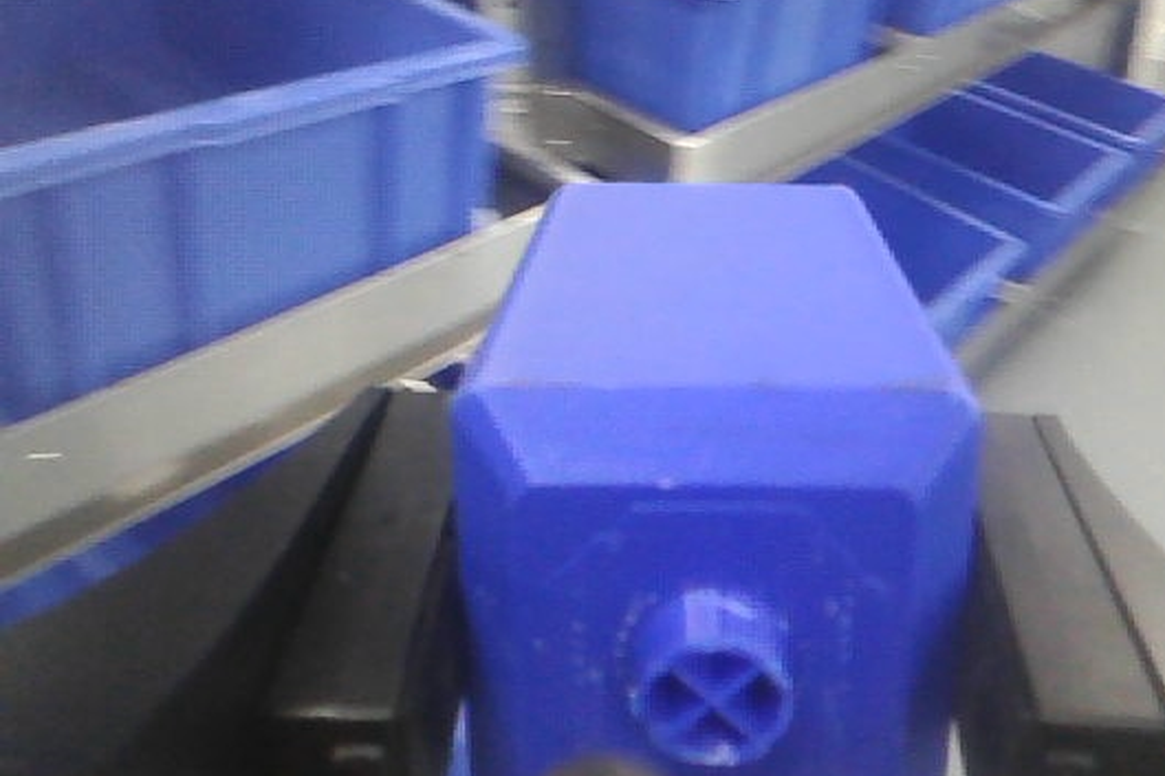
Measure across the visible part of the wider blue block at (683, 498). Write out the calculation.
Real size ≈ 4.2 cm
Endpoints: (458, 497), (971, 500)
Apparent size = √((971 - 458)² + (500 - 497)²) = 513 px
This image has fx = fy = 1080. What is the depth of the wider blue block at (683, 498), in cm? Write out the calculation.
Distance = focal length × real size / apparent size = 1080 × 4.2 / 513 = 8.8 cm
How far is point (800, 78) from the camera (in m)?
1.069
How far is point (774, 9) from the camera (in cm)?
98.4
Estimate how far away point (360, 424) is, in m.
0.107
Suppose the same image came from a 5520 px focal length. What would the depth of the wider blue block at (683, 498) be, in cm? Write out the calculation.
Distance = focal length × real size / apparent size = 5520 × 4.2 / 513 = 45.2 cm
